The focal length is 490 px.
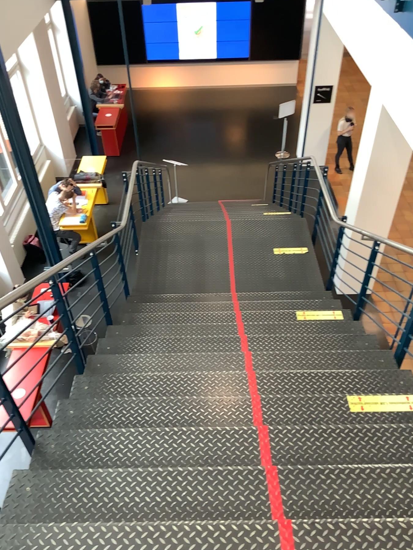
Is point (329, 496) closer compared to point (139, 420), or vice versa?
point (329, 496)

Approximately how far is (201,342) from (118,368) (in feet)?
2.39

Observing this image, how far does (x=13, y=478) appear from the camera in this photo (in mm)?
2121

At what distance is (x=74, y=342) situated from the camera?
10.8 feet

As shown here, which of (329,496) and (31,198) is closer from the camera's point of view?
(329,496)

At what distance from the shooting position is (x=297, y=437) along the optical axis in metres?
2.46

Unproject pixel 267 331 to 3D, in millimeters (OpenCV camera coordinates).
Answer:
(505, 467, 4026)

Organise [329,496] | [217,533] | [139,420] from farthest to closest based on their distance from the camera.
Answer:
[139,420] → [329,496] → [217,533]

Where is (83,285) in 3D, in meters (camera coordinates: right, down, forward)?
(-0.90, 0.08, 3.57)

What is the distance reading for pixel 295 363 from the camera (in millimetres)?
3344

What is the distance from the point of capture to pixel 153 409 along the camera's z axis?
9.01 ft

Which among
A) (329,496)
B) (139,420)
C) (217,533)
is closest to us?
(217,533)

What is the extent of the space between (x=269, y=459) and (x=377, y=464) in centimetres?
48

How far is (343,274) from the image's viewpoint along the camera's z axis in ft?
15.2

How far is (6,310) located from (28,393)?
18.8 inches

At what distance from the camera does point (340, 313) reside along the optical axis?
4.34 m

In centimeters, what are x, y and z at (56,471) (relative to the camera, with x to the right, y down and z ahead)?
(-68, 89, 221)

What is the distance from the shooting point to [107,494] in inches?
81.3

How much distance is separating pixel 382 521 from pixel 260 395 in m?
1.16

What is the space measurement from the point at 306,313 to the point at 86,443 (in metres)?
2.51

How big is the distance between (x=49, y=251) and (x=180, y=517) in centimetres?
172

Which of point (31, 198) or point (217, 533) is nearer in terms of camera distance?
point (217, 533)

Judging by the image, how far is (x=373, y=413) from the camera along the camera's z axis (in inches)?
105
